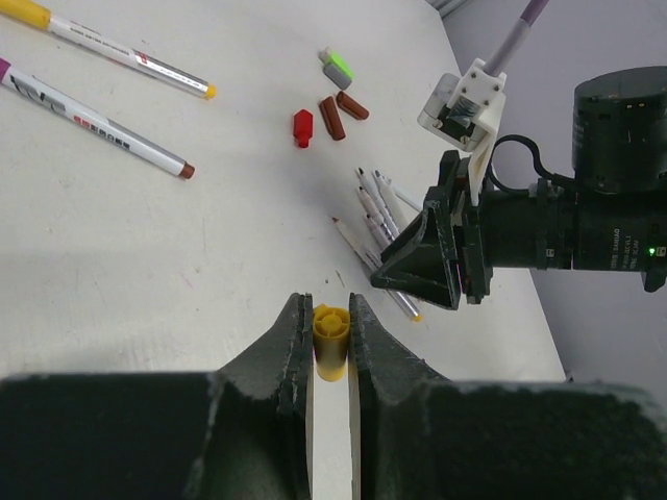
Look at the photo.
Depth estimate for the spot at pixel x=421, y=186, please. Estimated at 49 centimeters.
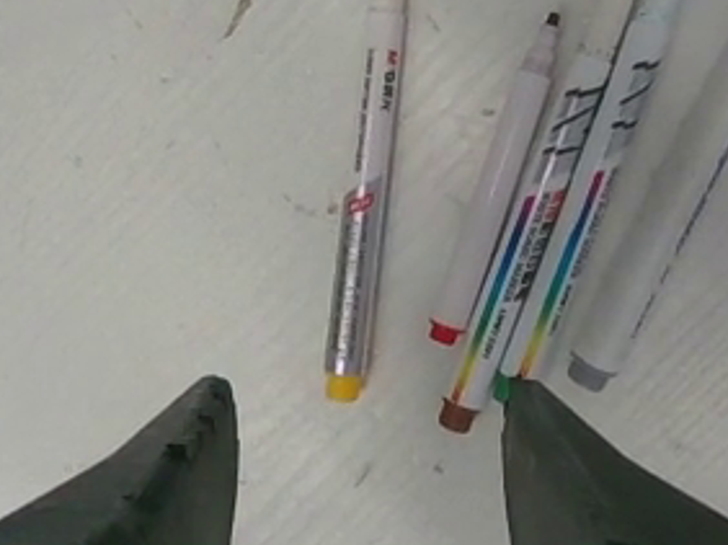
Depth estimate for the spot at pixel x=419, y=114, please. Estimated at 26 centimeters.
